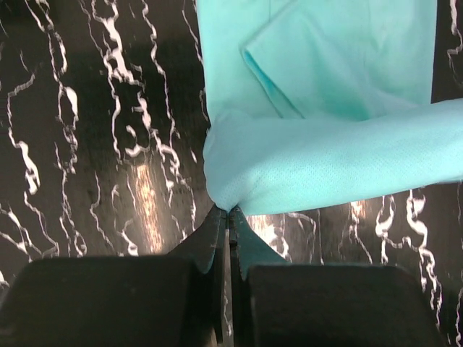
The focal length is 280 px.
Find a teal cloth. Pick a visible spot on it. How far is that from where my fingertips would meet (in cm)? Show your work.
Where the fingertips would meet: at (228, 212), depth ≈ 14.9 cm
Teal cloth: at (302, 158), depth ≈ 14.7 cm
Ahead = object depth - fingertip depth = 14.7 - 14.9 = -0.2 cm
Right of the fingertips ≈ 3.8 cm
Down from the fingertips ≈ -2.8 cm
Distance = √(ahead² + right² + down²) = √((-0.2)² + 3.8² + (-2.8)²) = 4.7 cm
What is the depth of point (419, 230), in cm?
33.3
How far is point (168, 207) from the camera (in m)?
0.30
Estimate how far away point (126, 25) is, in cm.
27.3
